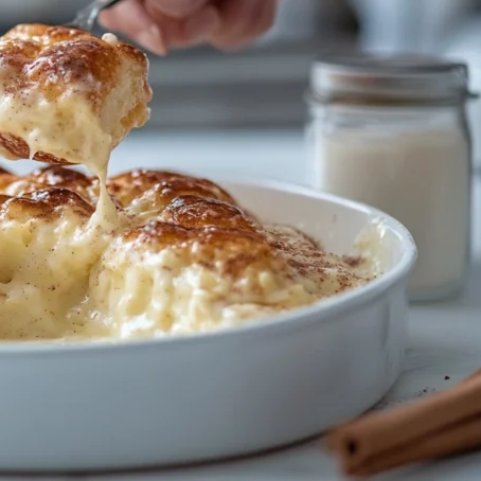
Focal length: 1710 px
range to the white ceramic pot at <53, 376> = 51.8 cm
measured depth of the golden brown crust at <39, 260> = 61.4 cm
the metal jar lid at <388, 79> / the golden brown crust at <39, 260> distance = 19.0 cm
